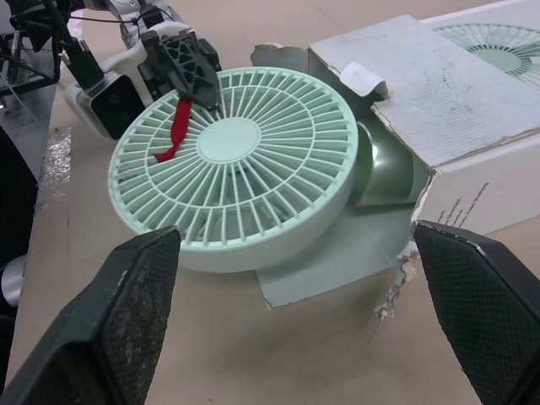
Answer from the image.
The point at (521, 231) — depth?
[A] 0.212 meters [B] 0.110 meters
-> [A]
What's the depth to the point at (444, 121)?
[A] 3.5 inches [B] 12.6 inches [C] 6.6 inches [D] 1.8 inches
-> [C]
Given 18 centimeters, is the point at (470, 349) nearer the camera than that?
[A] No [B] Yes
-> [B]
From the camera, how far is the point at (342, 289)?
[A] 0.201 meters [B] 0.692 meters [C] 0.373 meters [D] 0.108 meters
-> [A]
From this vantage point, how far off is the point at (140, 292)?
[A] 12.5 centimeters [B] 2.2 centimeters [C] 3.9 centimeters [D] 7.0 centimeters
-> [D]
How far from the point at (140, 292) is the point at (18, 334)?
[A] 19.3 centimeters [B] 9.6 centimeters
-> [A]
